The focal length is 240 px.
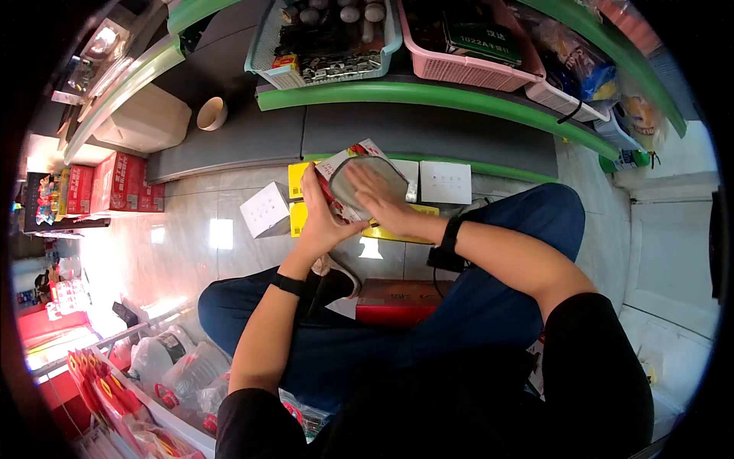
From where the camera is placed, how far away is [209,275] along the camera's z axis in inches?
37.37

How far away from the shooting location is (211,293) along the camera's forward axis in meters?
0.386

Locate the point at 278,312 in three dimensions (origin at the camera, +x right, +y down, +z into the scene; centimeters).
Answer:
(-14.5, 10.8, 34.9)

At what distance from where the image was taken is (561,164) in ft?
2.592

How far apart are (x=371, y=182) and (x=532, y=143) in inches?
28.66

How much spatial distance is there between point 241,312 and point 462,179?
624 mm

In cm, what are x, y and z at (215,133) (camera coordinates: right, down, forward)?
(-63.4, -46.5, 74.2)

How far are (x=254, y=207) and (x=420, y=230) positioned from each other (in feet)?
1.668

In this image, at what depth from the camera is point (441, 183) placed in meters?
0.609

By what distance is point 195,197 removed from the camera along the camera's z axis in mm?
930

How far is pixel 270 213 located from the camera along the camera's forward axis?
25.34 inches

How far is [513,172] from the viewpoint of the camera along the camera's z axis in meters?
0.776

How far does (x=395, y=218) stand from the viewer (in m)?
0.408

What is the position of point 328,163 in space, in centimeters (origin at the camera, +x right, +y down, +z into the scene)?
(-7.9, -16.3, 44.5)

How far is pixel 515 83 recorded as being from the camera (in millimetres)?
275
